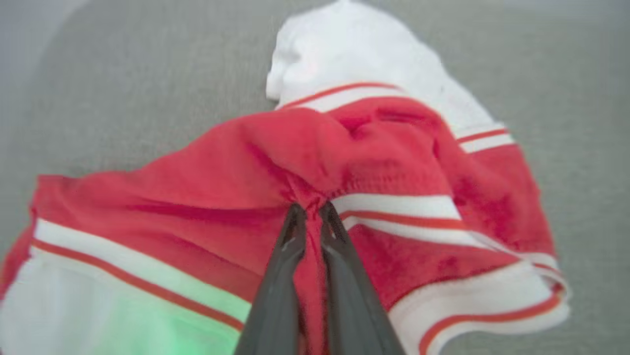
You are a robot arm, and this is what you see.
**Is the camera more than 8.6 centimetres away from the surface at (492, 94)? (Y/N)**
Y

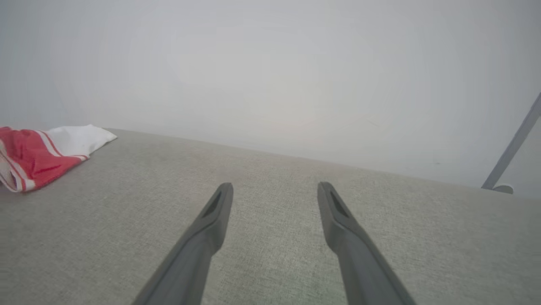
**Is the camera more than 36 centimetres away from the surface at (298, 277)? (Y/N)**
N

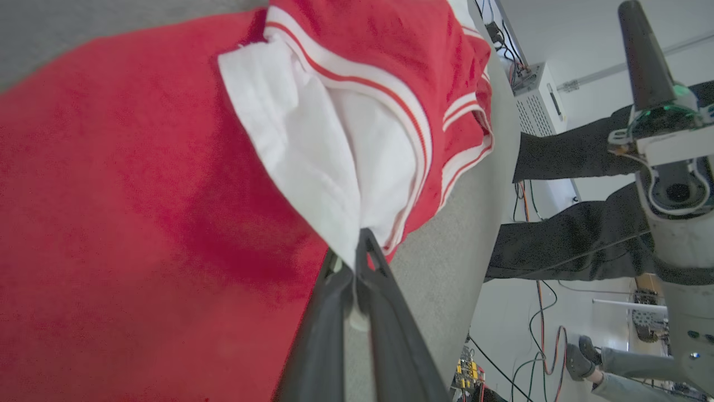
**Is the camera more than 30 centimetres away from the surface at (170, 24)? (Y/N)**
N

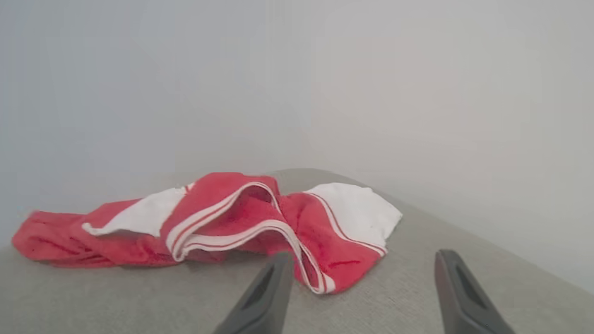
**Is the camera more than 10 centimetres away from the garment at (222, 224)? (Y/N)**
Y

